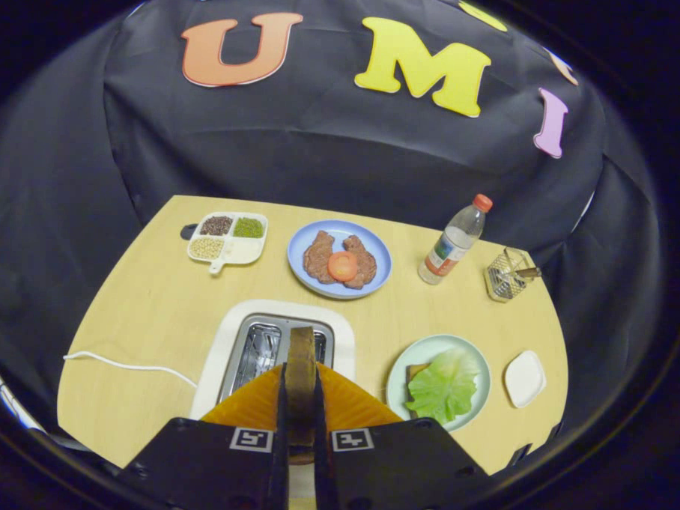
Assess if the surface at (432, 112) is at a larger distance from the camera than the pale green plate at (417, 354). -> yes
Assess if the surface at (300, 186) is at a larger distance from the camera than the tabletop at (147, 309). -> yes
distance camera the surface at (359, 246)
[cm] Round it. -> Roughly 50 cm from the viewpoint.
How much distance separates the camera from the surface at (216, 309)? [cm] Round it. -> 34 cm from the camera.
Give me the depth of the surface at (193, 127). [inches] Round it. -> Its depth is about 19 in.
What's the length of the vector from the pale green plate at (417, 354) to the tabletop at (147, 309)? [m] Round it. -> Around 0.46 m.
